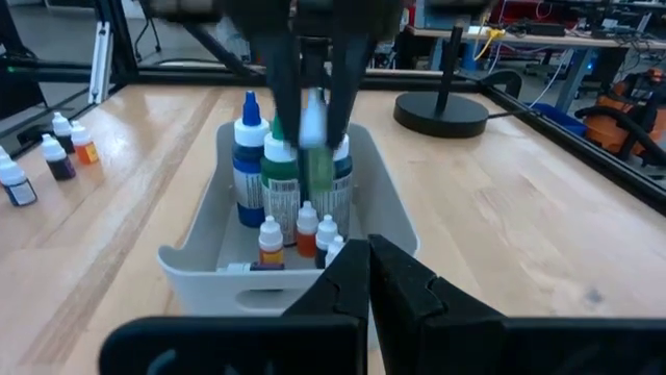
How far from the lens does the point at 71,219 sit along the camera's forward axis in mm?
307

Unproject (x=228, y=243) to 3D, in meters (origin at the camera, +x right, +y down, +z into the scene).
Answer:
(-0.091, 0.047, 0.287)

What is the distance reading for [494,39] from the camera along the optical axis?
6.836 feet

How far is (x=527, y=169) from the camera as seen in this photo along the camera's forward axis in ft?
1.448

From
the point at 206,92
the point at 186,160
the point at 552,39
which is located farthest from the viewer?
the point at 552,39

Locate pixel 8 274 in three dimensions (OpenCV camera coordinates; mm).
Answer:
(-243, 64, 249)

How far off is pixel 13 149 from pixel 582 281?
0.631 m

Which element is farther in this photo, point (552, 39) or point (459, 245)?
point (552, 39)

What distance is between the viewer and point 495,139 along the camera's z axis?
1.701ft

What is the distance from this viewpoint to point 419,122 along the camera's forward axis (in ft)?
1.689

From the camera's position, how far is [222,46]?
2.077ft

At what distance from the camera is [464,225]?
33.3cm

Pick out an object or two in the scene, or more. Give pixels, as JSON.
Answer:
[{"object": "green food coloring bottle", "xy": [317, 167]}]

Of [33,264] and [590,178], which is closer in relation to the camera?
[33,264]

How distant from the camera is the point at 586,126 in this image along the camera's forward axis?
226.4 cm

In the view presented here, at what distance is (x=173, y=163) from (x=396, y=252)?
1.249 feet

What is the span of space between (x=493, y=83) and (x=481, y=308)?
0.759 m

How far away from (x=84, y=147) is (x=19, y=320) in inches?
8.78
